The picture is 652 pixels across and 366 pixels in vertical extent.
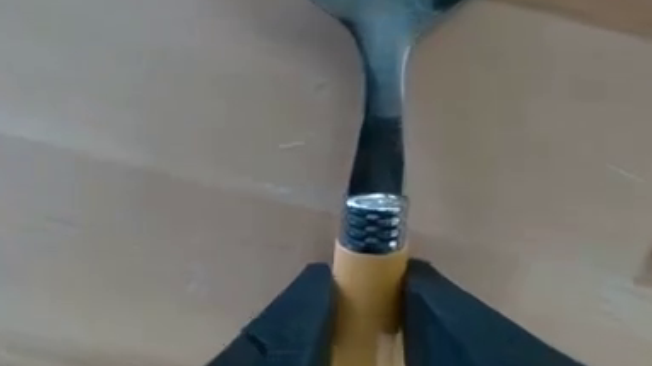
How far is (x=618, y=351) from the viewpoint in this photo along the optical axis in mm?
116

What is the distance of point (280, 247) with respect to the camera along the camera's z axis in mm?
112

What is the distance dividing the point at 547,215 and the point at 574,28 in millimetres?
34

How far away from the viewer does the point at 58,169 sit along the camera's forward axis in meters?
0.11

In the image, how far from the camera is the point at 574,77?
3.77 inches

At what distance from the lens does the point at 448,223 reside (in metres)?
0.11

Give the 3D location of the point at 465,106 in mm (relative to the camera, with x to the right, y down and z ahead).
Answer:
(25, -14, 99)

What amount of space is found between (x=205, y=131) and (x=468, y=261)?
0.188 feet

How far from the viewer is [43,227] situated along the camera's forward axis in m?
0.11

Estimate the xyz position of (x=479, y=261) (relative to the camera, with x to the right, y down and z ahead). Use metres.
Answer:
(0.030, 0.016, 0.110)

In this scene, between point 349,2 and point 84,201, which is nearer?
point 349,2

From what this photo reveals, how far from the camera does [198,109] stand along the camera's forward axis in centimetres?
10.2

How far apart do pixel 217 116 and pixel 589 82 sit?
0.07 meters

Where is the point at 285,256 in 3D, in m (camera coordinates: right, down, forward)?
(-0.008, 0.015, 0.113)

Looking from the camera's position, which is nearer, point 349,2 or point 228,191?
point 349,2

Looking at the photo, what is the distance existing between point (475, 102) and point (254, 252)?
5.2cm

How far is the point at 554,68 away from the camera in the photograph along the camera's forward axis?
0.313 feet

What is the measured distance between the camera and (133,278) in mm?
117

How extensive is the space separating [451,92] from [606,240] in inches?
1.67
